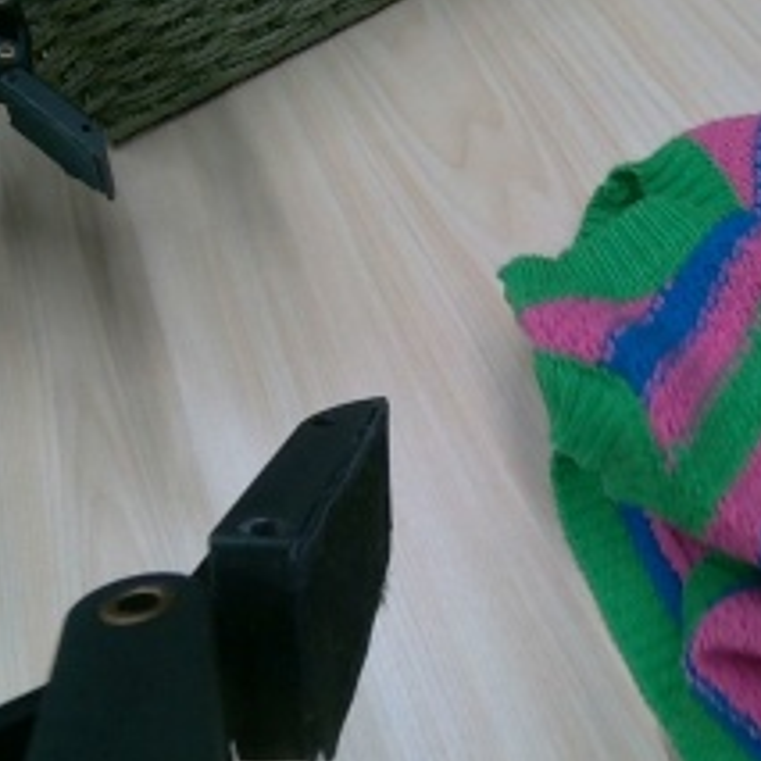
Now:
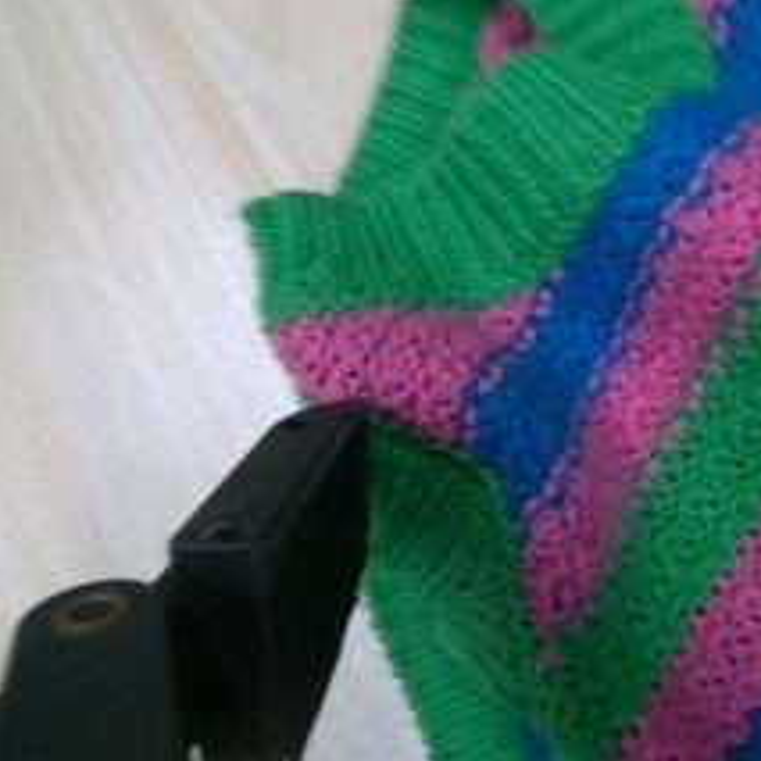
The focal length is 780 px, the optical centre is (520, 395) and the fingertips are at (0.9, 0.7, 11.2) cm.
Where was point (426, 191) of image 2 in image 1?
[596, 251]
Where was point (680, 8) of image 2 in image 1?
[730, 188]
